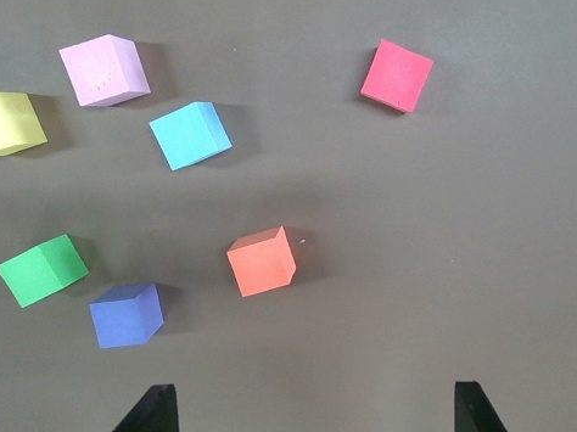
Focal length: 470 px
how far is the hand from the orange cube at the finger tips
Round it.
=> Something like 40 cm.
